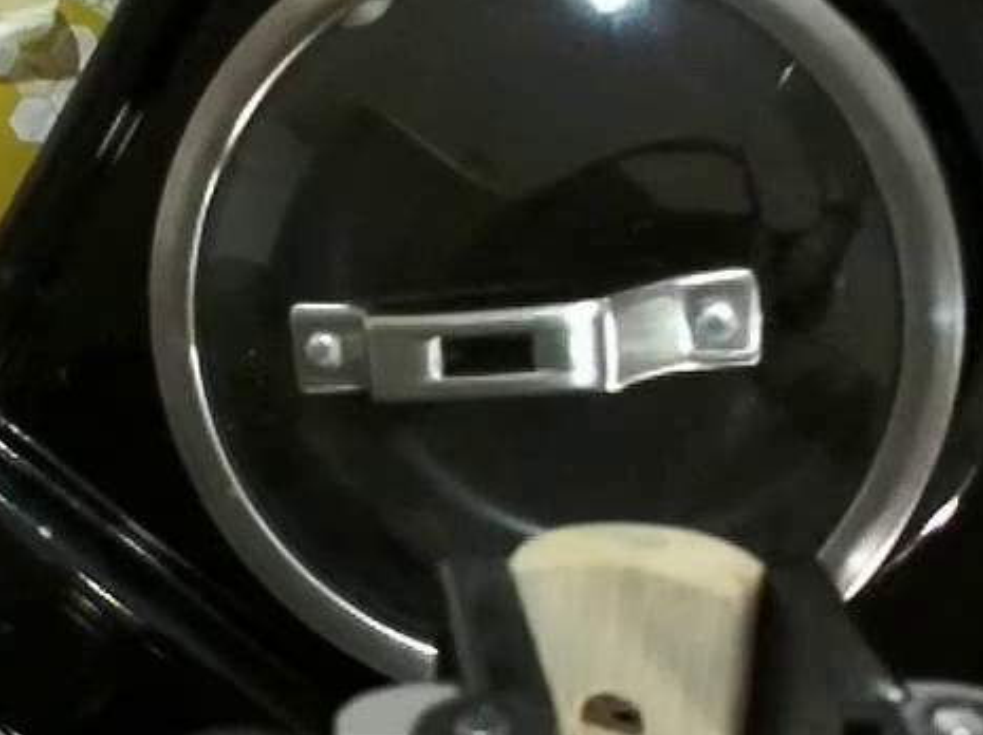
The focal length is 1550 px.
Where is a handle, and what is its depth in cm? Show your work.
Pixel: (666, 328)
Edges: (297, 361), (762, 324)
Apparent size = √((762 - 297)² + (361 - 324)²) = 466 px
True size ≈ 9.8 cm
Distance = focal length × true size / apparent size = 1550 × 9.8 / 466 = 32.6 cm
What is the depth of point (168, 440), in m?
0.51
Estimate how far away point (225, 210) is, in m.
0.36
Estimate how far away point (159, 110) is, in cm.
47.9
